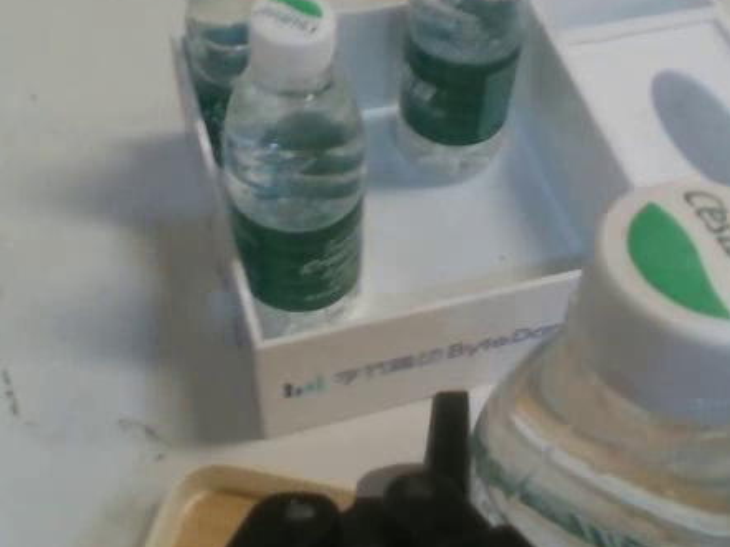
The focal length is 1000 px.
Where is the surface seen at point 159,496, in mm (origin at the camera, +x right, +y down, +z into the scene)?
(-91, 100, 453)

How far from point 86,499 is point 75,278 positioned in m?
0.122

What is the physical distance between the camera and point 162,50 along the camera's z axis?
0.624m

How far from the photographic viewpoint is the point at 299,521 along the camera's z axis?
0.128m

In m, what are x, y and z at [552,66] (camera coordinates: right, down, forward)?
(0.102, -0.112, 0.539)

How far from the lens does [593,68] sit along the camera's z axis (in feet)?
1.732

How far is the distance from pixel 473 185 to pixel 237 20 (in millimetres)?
184

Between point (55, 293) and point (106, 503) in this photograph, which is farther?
point (55, 293)

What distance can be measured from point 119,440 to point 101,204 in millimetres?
144

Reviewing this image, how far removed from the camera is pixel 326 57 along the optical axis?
367mm

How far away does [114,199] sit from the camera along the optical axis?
55.3 cm

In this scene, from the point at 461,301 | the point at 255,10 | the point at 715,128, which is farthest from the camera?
the point at 715,128

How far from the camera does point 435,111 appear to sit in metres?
0.521

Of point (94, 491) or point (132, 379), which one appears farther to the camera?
point (132, 379)

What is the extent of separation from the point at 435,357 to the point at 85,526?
0.556 feet

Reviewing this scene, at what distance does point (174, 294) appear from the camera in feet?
1.696

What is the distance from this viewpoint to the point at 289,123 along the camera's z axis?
15.12 inches
